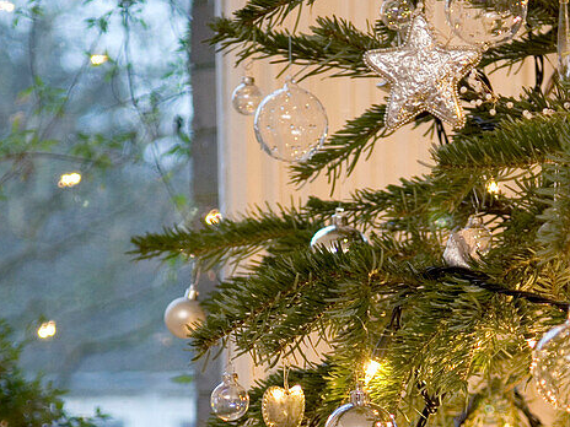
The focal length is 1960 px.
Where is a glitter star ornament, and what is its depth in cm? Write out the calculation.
Location: (421, 76)
Edges: (413, 16), (455, 131)
Apparent size = √((455 − 413)² + (131 − 16)²) = 122 px
Actual size ≈ 10.4 cm
Distance from the camera = focal length × actual size / apparent size = 1960 × 10.4 / 122 = 167.1 cm
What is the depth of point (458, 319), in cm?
146.5
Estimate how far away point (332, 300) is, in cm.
153.8
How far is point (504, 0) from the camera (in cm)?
158.9
